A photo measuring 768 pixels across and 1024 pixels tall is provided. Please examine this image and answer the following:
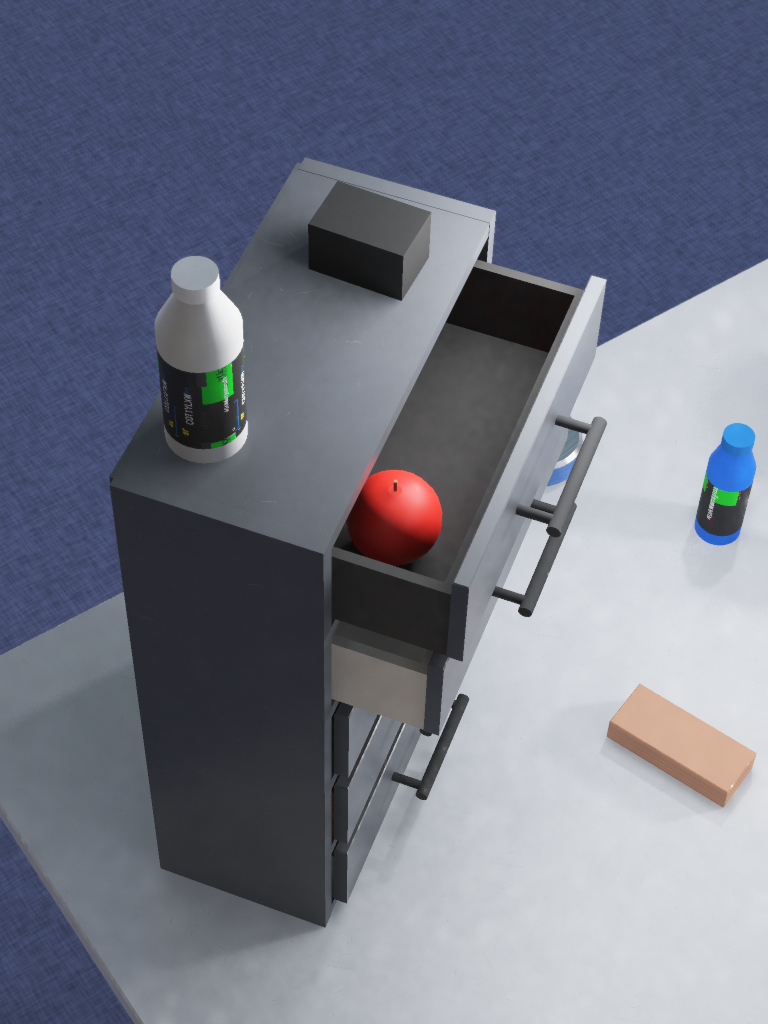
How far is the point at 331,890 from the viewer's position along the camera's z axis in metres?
1.798

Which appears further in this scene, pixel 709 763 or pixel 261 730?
pixel 709 763

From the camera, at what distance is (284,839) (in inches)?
67.26

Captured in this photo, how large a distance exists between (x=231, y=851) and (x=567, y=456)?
22.04 inches

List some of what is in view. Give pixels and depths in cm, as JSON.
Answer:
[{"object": "bottle", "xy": [201, 365], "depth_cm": 134.9}]

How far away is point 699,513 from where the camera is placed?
80.77 inches

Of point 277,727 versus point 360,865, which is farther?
point 360,865

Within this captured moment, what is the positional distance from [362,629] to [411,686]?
0.334ft

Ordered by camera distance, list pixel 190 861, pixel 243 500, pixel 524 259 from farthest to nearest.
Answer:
pixel 524 259
pixel 190 861
pixel 243 500

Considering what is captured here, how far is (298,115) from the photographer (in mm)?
3762

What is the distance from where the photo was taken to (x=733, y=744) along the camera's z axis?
189.3cm

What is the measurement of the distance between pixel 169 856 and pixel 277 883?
0.103 metres

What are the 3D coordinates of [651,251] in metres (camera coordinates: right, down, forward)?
(0.452, -0.440, 3.571)

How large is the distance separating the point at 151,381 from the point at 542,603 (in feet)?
4.858

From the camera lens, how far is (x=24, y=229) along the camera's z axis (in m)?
3.574

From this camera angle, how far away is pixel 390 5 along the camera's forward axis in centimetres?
395.4

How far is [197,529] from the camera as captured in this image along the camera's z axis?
4.640 ft

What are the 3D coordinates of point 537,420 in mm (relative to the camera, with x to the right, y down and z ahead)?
(107, -64, 1477)
